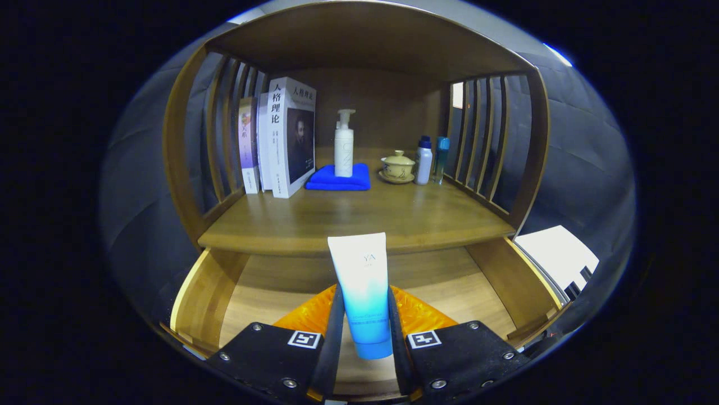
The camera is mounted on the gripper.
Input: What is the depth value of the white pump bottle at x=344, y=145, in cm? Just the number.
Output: 38.3
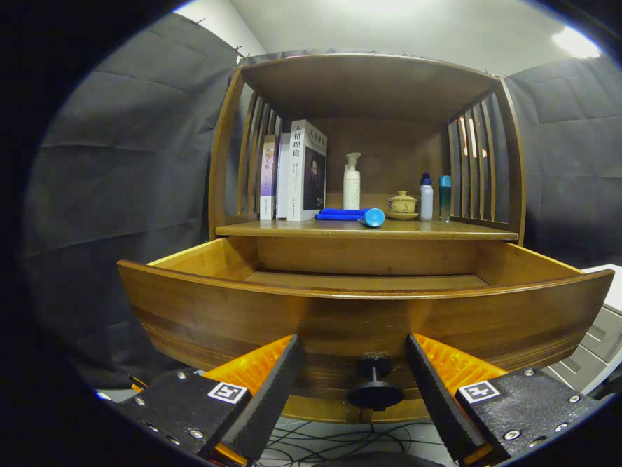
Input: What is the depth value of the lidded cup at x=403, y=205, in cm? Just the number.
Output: 52.7
